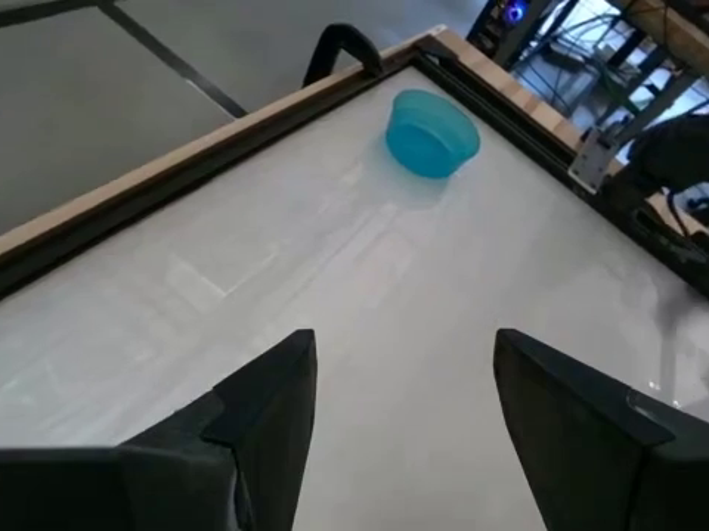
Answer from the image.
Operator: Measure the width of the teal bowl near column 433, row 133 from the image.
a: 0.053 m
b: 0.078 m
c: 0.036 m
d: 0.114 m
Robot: d: 0.114 m
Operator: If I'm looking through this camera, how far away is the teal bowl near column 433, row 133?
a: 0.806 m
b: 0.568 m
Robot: b: 0.568 m
